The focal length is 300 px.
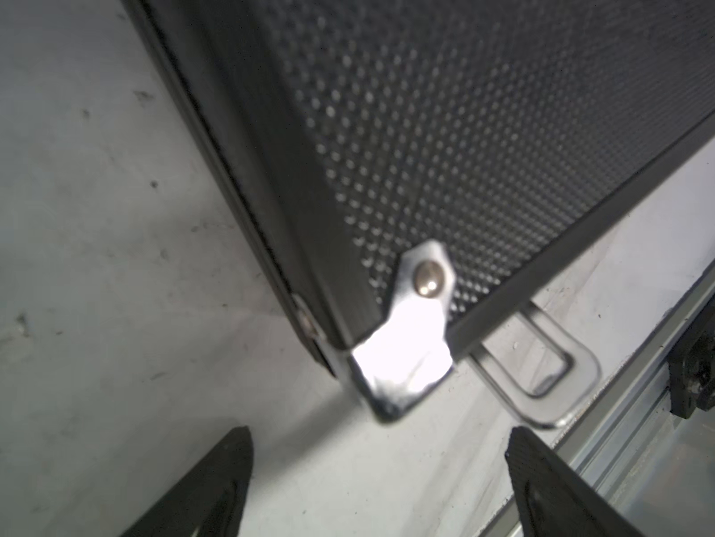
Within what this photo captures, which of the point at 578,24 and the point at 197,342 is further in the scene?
the point at 197,342

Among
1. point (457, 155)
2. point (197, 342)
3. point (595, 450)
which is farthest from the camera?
point (595, 450)

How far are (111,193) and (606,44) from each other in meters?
0.122

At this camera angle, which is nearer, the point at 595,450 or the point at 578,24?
the point at 578,24

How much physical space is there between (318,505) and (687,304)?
35.7 centimetres

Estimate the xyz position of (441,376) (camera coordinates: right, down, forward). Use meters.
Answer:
(0.016, 0.019, 0.057)

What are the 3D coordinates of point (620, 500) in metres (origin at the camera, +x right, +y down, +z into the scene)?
(0.221, 0.182, 0.245)

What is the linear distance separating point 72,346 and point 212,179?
5.0 cm

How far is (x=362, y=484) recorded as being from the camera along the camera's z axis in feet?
0.396

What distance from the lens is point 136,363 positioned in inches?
3.17

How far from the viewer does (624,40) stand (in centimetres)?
7.2

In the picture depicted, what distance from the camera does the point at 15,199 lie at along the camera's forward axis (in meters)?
0.067

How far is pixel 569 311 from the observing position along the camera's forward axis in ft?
0.569

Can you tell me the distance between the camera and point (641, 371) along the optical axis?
0.235 metres

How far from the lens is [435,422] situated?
135 millimetres

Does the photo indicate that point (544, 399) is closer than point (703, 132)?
Yes

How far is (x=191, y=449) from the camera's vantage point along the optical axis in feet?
0.296

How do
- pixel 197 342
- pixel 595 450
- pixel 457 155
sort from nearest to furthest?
pixel 457 155
pixel 197 342
pixel 595 450

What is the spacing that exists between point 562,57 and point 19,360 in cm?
13.6

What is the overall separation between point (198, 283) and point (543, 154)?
0.300ft

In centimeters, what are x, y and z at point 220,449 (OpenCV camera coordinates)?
(-3.6, 4.5, 8.1)

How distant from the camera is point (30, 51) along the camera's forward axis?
0.064m

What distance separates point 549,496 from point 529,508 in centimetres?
1.3
